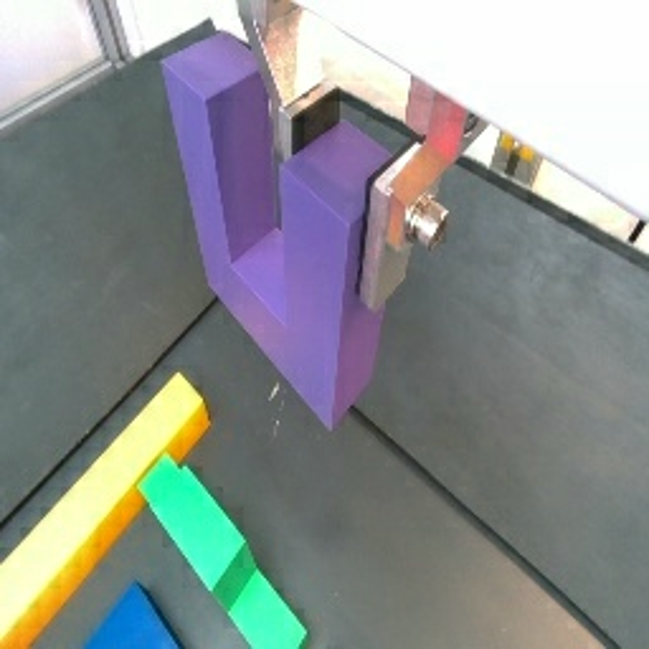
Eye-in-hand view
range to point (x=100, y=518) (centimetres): 32.4
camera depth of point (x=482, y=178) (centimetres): 33.9
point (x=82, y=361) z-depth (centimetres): 39.0
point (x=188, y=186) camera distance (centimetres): 20.4
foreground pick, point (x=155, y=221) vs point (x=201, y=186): point (x=201, y=186)
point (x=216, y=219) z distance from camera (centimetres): 19.4
